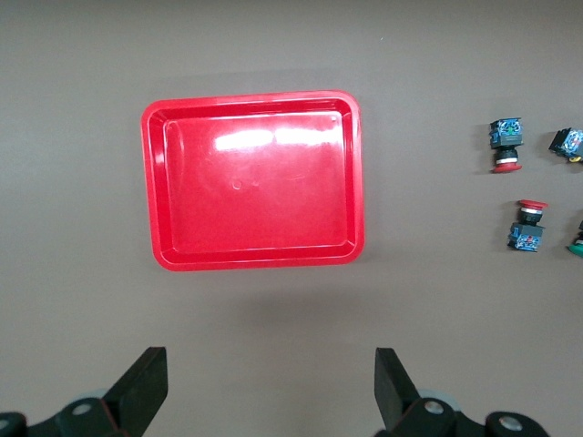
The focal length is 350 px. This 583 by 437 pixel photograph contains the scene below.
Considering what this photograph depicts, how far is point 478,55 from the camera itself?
0.54m

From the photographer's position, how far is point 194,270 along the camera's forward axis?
0.56 metres

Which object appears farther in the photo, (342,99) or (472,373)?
(472,373)

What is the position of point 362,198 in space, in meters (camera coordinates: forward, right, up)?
(0.545, 0.104, 0.036)

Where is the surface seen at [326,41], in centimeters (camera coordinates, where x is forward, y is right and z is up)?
(54.1, 5.0, 27.9)

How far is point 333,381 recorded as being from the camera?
605 mm

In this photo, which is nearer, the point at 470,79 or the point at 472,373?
the point at 470,79

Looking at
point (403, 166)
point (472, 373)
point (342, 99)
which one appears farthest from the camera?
point (472, 373)

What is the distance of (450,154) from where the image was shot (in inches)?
22.00

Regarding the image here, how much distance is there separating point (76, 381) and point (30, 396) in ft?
0.29

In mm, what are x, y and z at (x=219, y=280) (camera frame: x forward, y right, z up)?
(589, -124, -97)

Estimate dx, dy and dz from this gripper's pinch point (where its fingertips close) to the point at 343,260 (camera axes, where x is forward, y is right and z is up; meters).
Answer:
(0.387, 0.087, 0.002)

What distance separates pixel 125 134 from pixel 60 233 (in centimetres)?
20.1

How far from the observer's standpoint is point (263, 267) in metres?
0.55

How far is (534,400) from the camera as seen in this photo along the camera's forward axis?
0.60 meters

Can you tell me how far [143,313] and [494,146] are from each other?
632mm

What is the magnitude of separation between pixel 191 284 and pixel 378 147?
0.38 meters

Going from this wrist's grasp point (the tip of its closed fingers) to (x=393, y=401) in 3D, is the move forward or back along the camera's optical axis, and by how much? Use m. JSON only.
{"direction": "back", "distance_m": 0.042}

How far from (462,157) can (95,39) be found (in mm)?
607

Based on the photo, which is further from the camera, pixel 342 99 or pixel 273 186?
pixel 273 186

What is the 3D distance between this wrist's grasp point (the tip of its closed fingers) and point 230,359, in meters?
0.48

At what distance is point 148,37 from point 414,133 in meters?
0.44

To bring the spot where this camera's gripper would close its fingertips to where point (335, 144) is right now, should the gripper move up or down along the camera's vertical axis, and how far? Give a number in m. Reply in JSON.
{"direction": "up", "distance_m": 0.186}

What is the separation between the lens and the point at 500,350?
59.3cm

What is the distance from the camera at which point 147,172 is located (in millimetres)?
540

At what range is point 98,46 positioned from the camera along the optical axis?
54.8 cm

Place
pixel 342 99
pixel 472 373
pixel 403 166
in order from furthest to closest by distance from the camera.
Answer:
pixel 472 373
pixel 403 166
pixel 342 99
